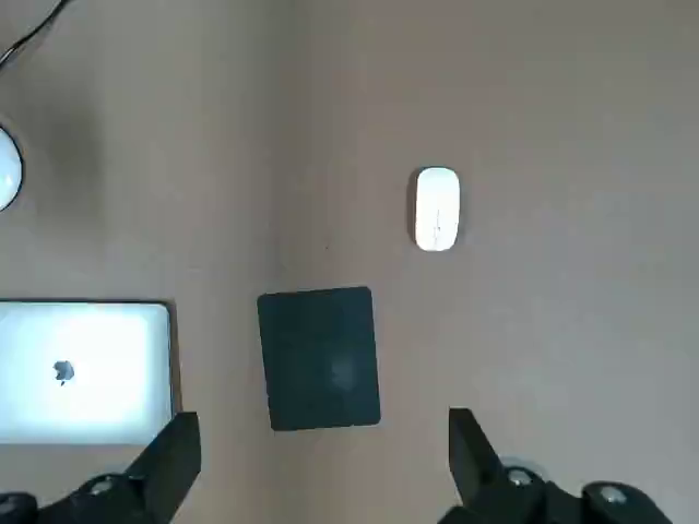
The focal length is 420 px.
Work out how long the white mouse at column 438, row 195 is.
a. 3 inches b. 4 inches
b
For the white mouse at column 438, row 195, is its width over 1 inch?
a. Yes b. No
a
